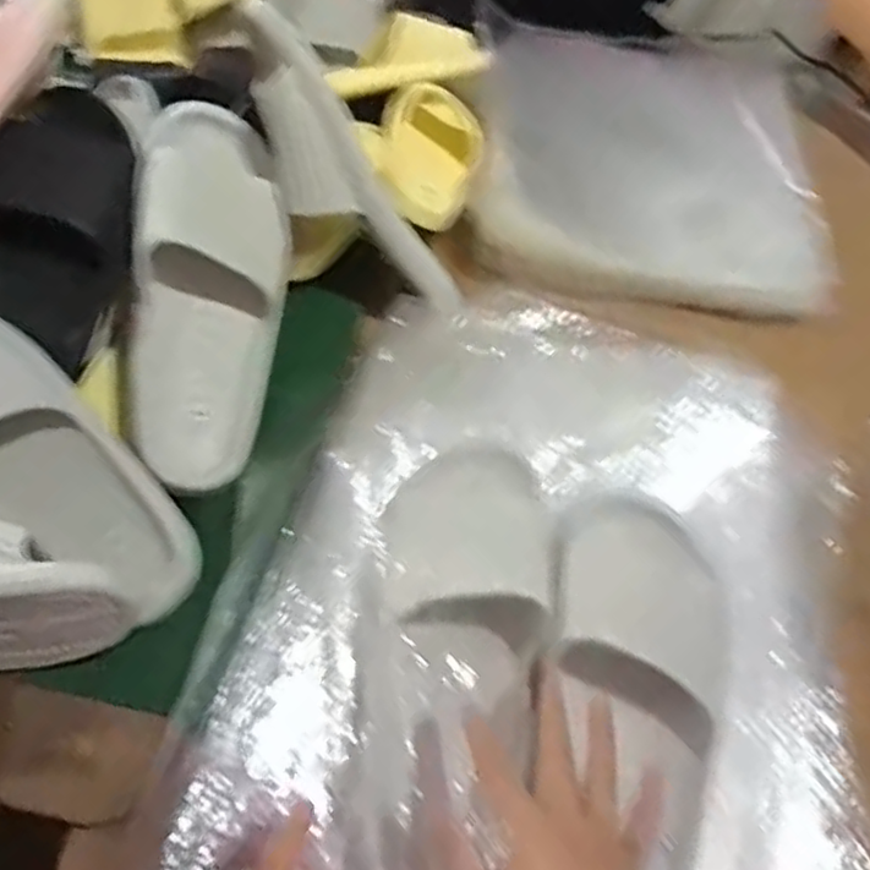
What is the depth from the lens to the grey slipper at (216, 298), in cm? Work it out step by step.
Opposite edges: (221, 108), (190, 493)
True span across the view ≈ 28.0 cm
Apparent span = √((221 - 190)² + (493 - 108)²) = 386 px
Focal length ≈ 800 px
Distance = focal length · true span / apparent span = 800 · 28.0 / 386 = 58.0 cm
